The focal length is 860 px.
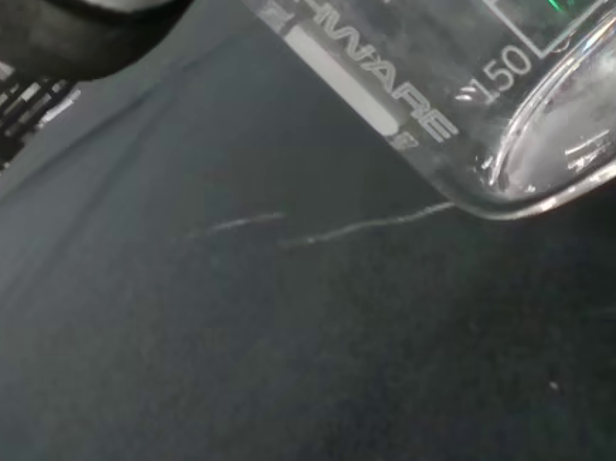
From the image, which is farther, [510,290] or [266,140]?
[266,140]

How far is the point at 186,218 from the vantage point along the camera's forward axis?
30.1 cm

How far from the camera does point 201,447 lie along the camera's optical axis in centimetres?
18.4

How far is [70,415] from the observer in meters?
0.246

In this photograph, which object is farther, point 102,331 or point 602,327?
point 102,331

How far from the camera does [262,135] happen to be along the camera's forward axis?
31.1 cm

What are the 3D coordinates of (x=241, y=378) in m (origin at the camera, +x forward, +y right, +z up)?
(0.194, -0.015, -0.033)

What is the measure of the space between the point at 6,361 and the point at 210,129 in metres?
0.123

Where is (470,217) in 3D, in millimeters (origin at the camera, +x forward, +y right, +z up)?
(176, 33, 3)

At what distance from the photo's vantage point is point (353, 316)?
180 mm

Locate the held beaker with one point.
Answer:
(530, 30)

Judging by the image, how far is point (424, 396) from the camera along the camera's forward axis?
0.479 feet

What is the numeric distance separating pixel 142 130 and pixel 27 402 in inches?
8.29

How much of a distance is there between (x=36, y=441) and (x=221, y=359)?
0.075 meters

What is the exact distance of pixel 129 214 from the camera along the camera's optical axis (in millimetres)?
356

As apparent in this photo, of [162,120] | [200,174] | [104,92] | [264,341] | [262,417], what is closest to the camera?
[262,417]

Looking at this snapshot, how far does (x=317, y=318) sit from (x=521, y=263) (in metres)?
0.052

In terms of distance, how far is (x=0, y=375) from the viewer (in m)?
0.316
